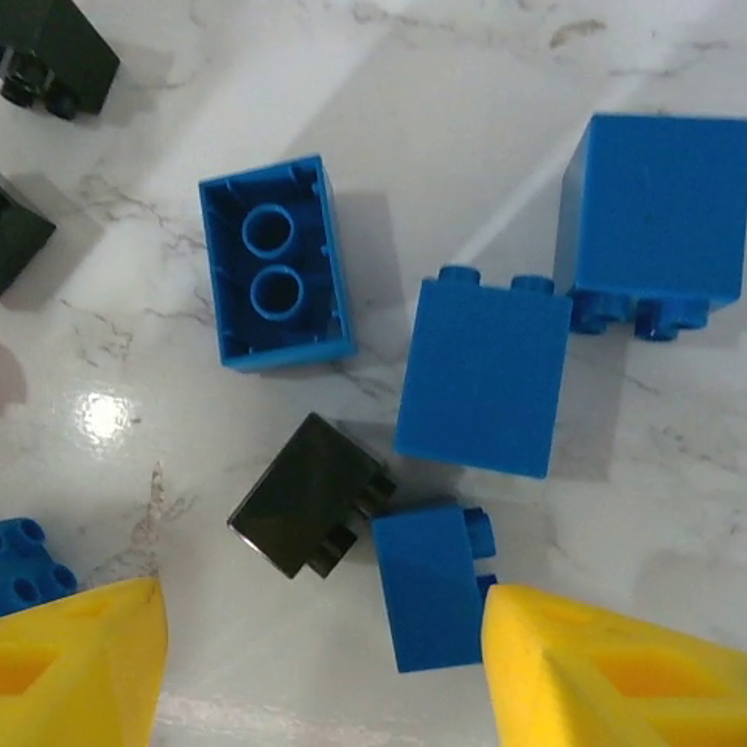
### If you walked around to the far side and faced the camera, would the upturned blue brick near (276, 262) be on your right or left relative to the small blue brick near (434, 585)?
A) left B) right
B)

### If a robot that mixes up left and right were told to grab the one on the right in this view, which of the upturned blue brick near (276, 262) or the small blue brick near (434, 585) would it grab?
A) the upturned blue brick B) the small blue brick
A)

